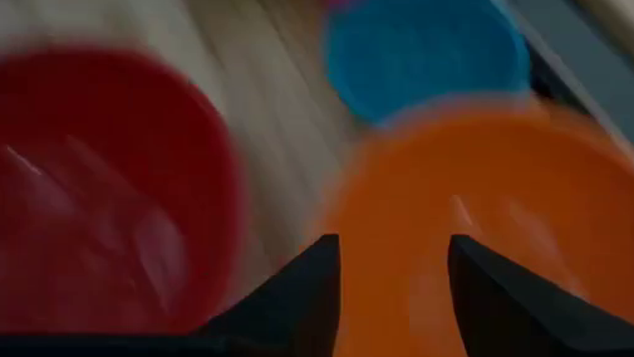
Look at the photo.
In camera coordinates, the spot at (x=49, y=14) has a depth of 428 mm.
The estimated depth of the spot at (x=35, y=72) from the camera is 280 mm.
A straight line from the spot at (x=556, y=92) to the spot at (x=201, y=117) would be 296 mm long.
